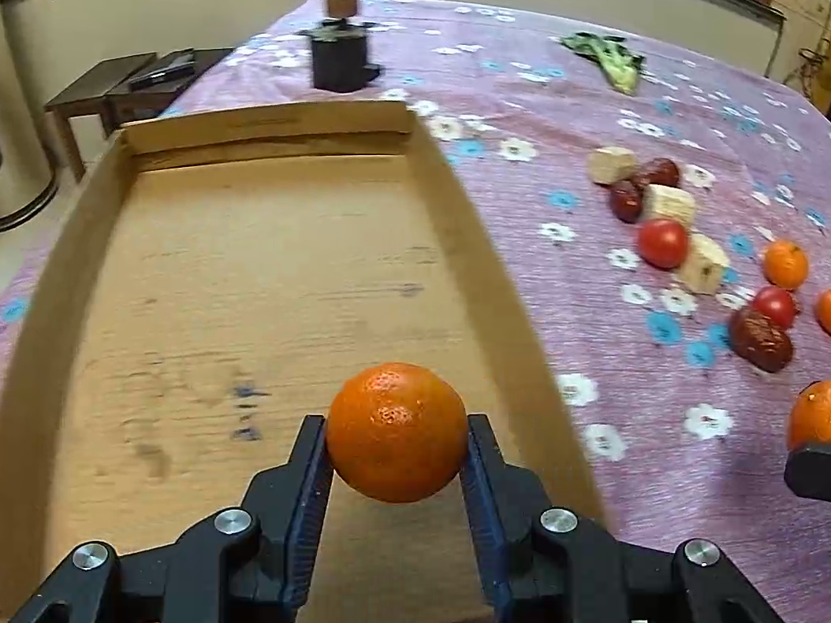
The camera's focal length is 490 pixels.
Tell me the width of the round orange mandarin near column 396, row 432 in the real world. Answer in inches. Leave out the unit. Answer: 1.3
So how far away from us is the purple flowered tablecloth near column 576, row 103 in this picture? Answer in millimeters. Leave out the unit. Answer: 417
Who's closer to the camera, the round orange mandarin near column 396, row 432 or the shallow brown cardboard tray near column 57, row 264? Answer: round orange mandarin
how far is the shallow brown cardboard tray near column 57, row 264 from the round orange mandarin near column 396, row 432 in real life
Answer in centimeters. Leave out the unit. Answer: 19.3
